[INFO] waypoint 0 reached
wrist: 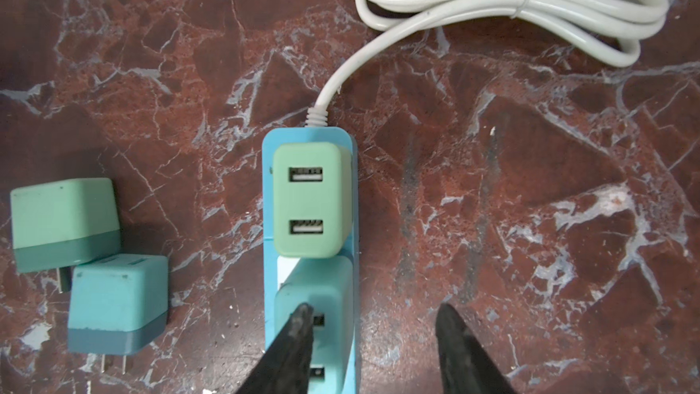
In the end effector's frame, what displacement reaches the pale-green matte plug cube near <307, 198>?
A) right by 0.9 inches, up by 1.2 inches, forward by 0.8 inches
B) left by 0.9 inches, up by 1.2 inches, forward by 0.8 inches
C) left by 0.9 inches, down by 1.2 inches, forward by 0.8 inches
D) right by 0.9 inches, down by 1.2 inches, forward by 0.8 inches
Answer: B) left by 0.9 inches, up by 1.2 inches, forward by 0.8 inches
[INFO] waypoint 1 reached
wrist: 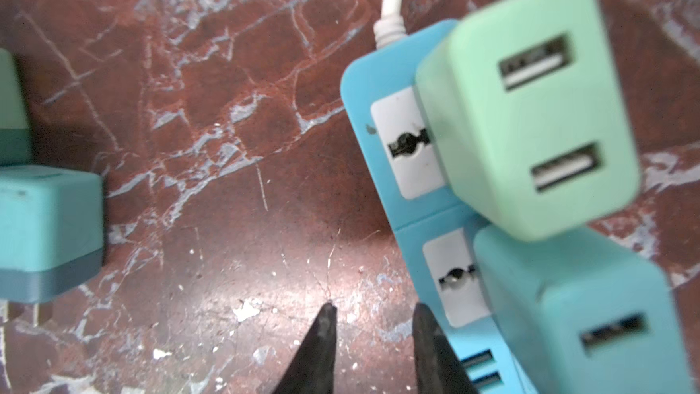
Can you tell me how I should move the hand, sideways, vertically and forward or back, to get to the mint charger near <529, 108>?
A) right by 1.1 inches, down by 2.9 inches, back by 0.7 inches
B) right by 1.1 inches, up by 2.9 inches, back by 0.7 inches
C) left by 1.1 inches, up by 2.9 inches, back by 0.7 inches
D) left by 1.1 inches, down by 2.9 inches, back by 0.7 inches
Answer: B) right by 1.1 inches, up by 2.9 inches, back by 0.7 inches
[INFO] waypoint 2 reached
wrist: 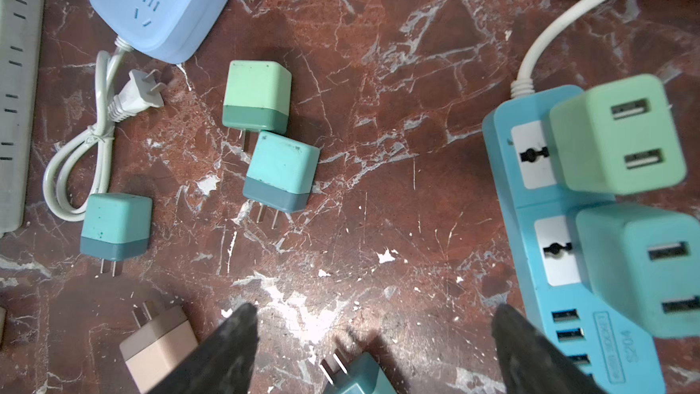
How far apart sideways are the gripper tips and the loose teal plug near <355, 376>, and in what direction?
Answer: left by 0.3 inches
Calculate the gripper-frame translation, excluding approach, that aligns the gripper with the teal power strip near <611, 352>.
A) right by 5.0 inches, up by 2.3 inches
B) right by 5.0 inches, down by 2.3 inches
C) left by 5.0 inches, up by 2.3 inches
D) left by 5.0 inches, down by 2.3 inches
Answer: B) right by 5.0 inches, down by 2.3 inches
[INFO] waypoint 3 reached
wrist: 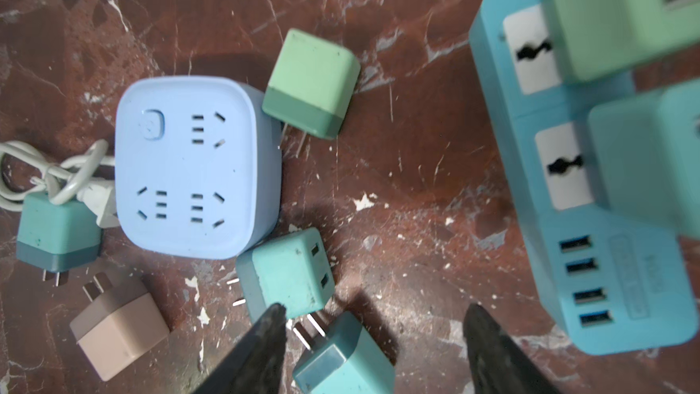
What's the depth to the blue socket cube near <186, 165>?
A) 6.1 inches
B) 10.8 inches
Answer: A) 6.1 inches
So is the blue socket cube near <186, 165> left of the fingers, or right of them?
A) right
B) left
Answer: B) left
